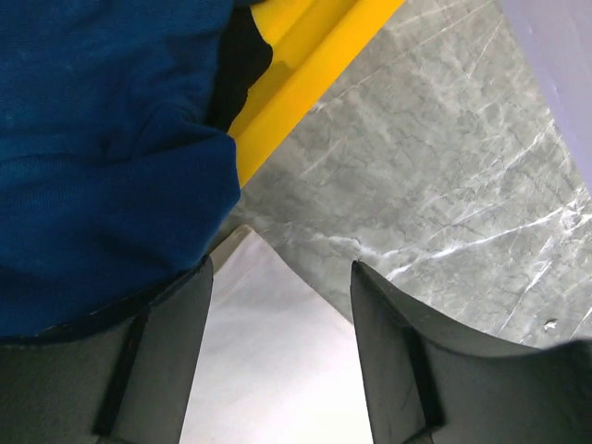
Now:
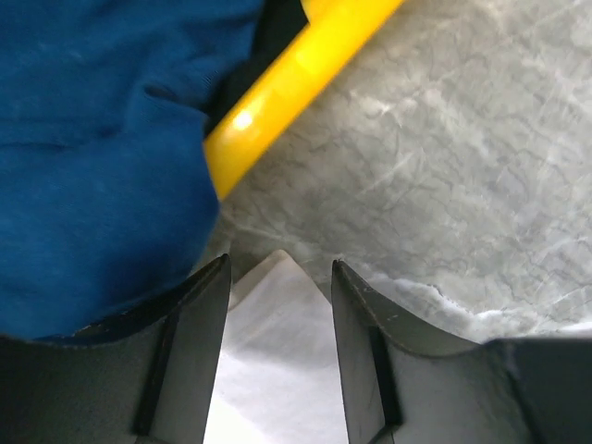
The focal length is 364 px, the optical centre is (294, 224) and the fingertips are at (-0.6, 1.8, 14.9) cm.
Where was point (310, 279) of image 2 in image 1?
[268, 245]
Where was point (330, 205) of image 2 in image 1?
[280, 185]
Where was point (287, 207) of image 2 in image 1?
[246, 189]
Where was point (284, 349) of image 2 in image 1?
[251, 302]
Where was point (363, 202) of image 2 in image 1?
[306, 180]
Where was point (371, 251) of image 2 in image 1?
[312, 217]
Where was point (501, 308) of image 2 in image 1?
[398, 248]
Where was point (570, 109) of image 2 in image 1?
[439, 106]
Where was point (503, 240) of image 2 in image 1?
[399, 201]
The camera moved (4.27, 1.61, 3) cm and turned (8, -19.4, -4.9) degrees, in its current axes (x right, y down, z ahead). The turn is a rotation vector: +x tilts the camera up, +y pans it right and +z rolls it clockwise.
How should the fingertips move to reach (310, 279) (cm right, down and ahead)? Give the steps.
Match in image 1: (268, 245)
Lens distortion: small
Without the rotation = (268, 245) rotated by (-8, 19.4, 4.9) degrees = (390, 302)
Disparity in x = 390 - 310 = 80 px
Pixels from centre = 390 - 294 = 96 px
Depth = (focal length · move right - pixels from centre · move ahead) / disparity = (364 · 4.27 - 96 · 3) / 80 = (1554.28 - 288) / 80 = 1266.28 / 80 = 15.8 cm
Right of the camera = (x - centre x) · depth / focal length = (310 - 294) · 15.8 / 364 = 0.7 cm
Down from the camera = (y - centre y) · depth / focal length = (279 - 224) · 15.8 / 364 = 2.4 cm
Offset = (right, down, depth) - fingertips = (0.7, 2.4, 15.8) - (-0.6, 1.8, 14.9) = (1.3, 0.6, 0.9) cm
Between the fingers? maybe
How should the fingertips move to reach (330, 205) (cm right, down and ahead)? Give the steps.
Match in image 1: (280, 185)
Lens distortion: small
Without the rotation = (280, 185) rotated by (-8, 19.4, 4.9) degrees = (408, 240)
Disparity in x = 408 - 330 = 78 px
Pixels from centre = 408 - 294 = 114 px
Depth = (focal length · move right - pixels from centre · move ahead) / disparity = (364 · 4.27 - 114 · 3) / 78 = (1554.28 - 342) / 78 = 1212.28 / 78 = 15.5 cm
Right of the camera = (x - centre x) · depth / focal length = (330 - 294) · 15.5 / 364 = 1.5 cm
Down from the camera = (y - centre y) · depth / focal length = (205 - 224) · 15.5 / 364 = -0.8 cm
Offset = (right, down, depth) - fingertips = (1.5, -0.8, 15.5) - (-0.6, 1.8, 14.9) = (2.1, -2.6, 0.6) cm
Between the fingers? no
